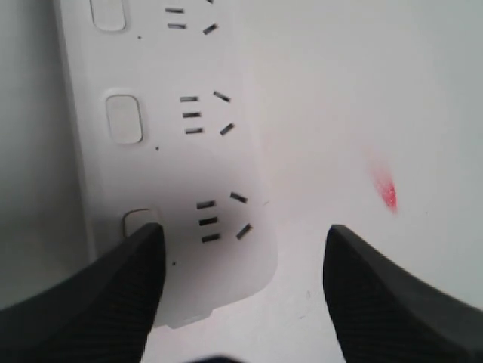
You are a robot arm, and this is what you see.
In the wrist view, the vertical jog that puts the tool tip in line with the rounded-square white switch at (123, 107) is 47 mm up.
The camera's distance to the rounded-square white switch at (123, 107) comes out to 132 mm.
With respect to the gripper tips, the lateral displacement of the rounded-square white switch at (123, 107) is 43 mm left.
